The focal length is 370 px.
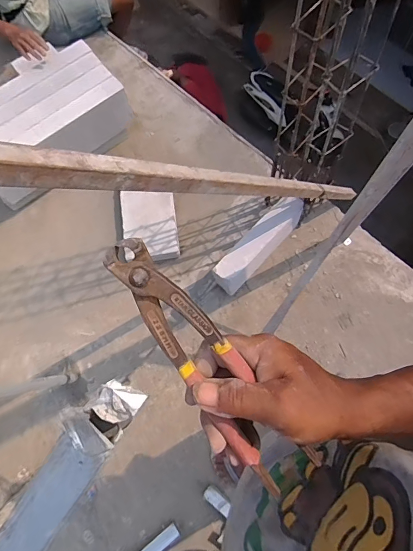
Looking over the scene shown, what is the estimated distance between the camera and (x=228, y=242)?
1.558 m

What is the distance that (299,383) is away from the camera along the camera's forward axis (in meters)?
0.251

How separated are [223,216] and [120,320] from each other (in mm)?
590

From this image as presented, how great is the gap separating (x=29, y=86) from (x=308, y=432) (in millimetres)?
1618

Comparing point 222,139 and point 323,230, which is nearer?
point 323,230

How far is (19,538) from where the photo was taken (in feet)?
0.932

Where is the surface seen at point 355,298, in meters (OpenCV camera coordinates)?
(0.560, 0.083, 1.362)

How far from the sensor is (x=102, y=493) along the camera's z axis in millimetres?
1249

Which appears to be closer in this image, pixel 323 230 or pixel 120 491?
pixel 120 491

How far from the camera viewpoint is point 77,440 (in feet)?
0.730

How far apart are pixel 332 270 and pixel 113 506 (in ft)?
3.517

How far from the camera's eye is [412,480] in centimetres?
24.0

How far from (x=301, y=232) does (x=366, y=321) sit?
16.23 inches

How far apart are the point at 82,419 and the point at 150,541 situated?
122.0 centimetres

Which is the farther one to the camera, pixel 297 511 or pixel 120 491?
pixel 120 491

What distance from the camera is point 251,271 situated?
4.615 feet

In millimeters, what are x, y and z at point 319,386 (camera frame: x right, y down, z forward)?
(78, 76, 257)

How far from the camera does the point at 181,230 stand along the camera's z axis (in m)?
1.577

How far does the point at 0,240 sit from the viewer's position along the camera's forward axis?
1562mm

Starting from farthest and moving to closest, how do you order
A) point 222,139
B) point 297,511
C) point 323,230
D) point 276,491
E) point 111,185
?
1. point 222,139
2. point 323,230
3. point 111,185
4. point 297,511
5. point 276,491

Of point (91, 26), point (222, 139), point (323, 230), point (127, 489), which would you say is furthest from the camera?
point (91, 26)

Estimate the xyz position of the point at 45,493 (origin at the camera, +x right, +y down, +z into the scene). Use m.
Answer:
(-0.106, 0.145, 0.271)

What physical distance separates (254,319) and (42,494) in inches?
44.67
